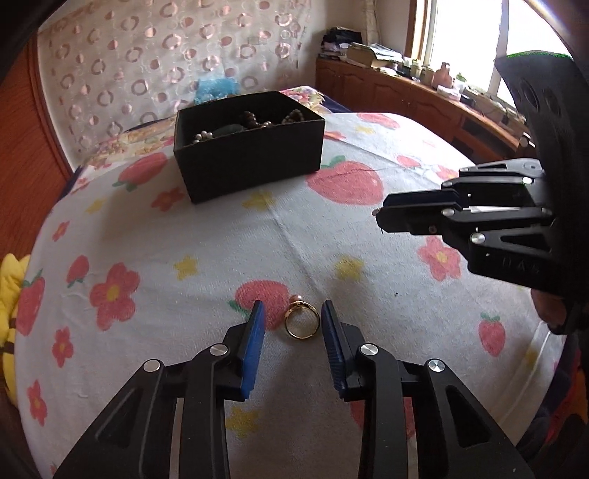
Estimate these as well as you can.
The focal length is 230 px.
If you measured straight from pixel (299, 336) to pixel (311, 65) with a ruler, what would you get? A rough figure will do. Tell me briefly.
It comes to 2.38 m.
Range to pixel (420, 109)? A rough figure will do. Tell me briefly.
Roughly 1.05 m.
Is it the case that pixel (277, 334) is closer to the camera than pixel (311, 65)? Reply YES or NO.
YES
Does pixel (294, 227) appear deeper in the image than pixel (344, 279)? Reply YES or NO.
YES
